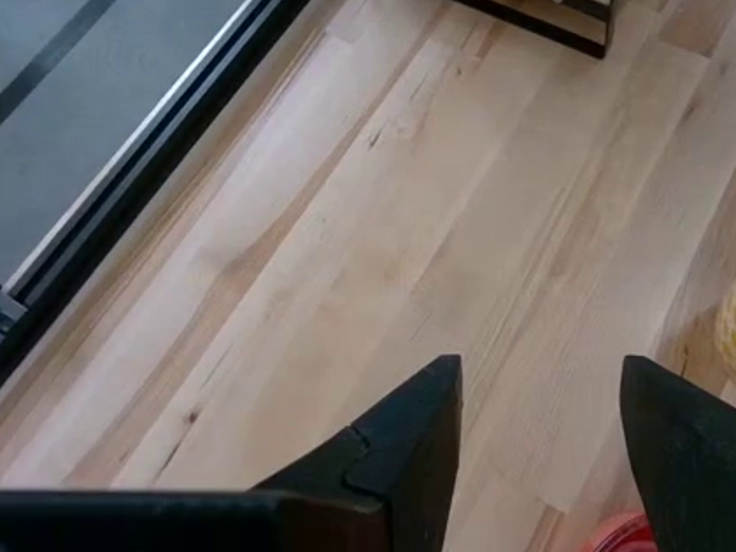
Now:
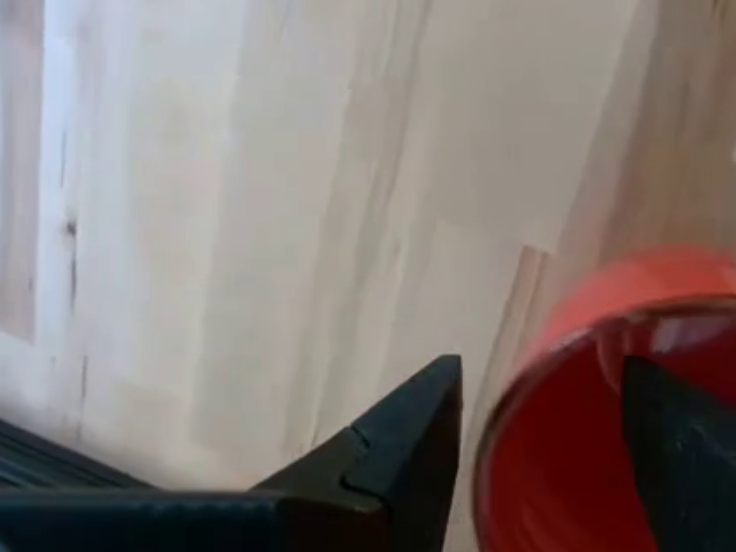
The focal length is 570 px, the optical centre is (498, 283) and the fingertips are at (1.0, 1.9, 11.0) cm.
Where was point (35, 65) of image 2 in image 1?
[230, 306]
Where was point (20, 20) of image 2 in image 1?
[236, 277]
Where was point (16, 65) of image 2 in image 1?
[216, 301]
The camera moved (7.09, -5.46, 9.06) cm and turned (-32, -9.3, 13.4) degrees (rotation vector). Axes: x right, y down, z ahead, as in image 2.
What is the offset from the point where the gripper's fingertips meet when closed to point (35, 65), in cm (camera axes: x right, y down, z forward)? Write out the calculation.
Match in image 1: (230, 306)
Lens distortion: small
Without the rotation = (230, 306) rotated by (32, 9.3, -13.4) degrees = (288, 30)
Disparity in x = 288 - 35 = 253 px
Pixels from centre = 288 - 498 = -210 px
Depth = (focal length * move right - pixels from centre * move ahead) / disparity = (570 * 7.09 - (-210) * 9.06) / 253 = (4041.3 - (-1902.6)) / 253 = 5943.9 / 253 = 23.5 cm
Right of the camera ~ -19.3 cm
Down from the camera ~ -9.1 cm
From the fingertips = (right, down, depth) - fingertips = (-19.3, -9.1, 23.5) - (1.0, 1.9, 11.0) = (-20.3, -11.0, 12.5) cm
Would closing now pinch that exact spot? no
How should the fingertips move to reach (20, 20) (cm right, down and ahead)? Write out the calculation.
Match in image 1: (236, 277)
Lens distortion: small
Without the rotation = (236, 277) rotated by (32, 9.3, -13.4) degrees = (280, -5)
Disparity in x = 280 - 20 = 260 px
Pixels from centre = 280 - 498 = -218 px
Depth = (focal length * move right - pixels from centre * move ahead) / disparity = (570 * 7.09 - (-218) * 9.06) / 260 = (4041.3 - (-1975.08)) / 260 = 6016.38 / 260 = 23.1 cm
Right of the camera ~ -19.6 cm
Down from the camera ~ -10.9 cm
From the fingertips = (right, down, depth) - fingertips = (-19.6, -10.9, 23.1) - (1.0, 1.9, 11.0) = (-20.6, -12.8, 12.1) cm
Would closing now pinch that exact spot? no
